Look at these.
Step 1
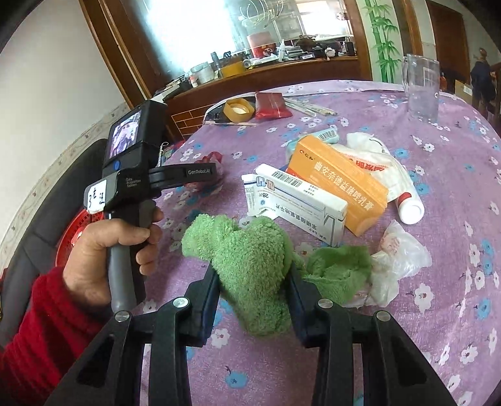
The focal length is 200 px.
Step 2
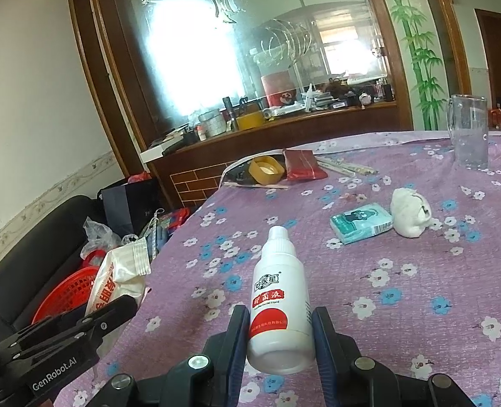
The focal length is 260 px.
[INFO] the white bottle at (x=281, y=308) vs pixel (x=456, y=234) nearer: white bottle at (x=281, y=308)
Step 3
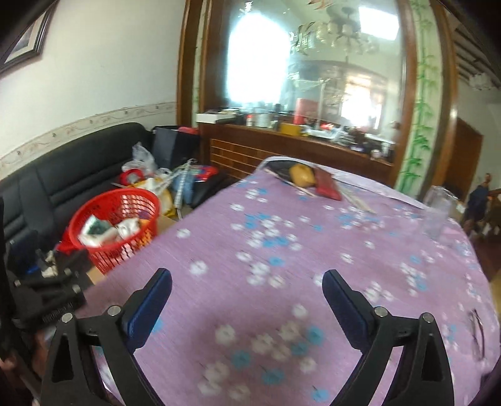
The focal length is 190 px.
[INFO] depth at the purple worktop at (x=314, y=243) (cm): 33.8
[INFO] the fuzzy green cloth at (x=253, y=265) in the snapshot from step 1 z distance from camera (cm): 9.6
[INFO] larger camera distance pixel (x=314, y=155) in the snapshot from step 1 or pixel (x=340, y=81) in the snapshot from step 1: pixel (x=340, y=81) in the snapshot from step 1
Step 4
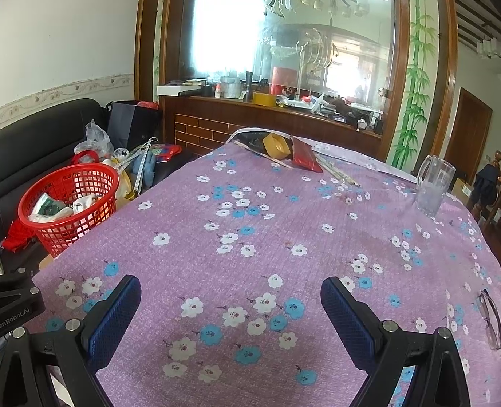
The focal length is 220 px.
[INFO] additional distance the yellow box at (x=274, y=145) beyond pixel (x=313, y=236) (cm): 21.9
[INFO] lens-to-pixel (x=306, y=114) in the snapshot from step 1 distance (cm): 41.8
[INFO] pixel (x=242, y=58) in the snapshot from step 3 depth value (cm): 100.4
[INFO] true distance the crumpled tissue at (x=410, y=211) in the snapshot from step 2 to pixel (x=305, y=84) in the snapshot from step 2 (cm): 87.4
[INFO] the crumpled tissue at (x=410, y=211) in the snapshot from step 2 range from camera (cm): 27.5
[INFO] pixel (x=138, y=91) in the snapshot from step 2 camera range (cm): 126.7
